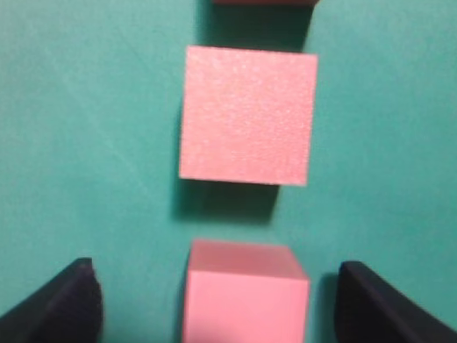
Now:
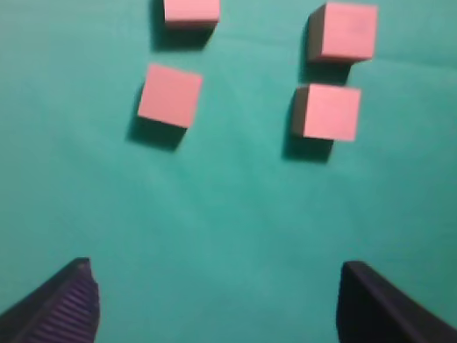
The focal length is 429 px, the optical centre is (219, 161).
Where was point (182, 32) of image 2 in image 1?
out of view
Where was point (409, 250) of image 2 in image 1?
out of view
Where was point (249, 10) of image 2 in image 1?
out of view
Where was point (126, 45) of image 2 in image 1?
out of view
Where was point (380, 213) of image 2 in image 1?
hidden
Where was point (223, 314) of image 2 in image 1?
out of view
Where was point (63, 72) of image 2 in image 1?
out of view
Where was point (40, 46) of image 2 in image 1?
out of view
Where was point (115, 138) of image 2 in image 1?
out of view
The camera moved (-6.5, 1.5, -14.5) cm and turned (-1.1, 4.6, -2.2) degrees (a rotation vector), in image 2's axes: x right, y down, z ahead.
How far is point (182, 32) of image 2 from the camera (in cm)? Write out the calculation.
Match in image 1: out of view, so can't triangulate
Estimated depth: about 26.0 cm
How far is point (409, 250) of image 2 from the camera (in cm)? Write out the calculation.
Match in image 1: out of view, so can't triangulate
Estimated depth: about 29.4 cm
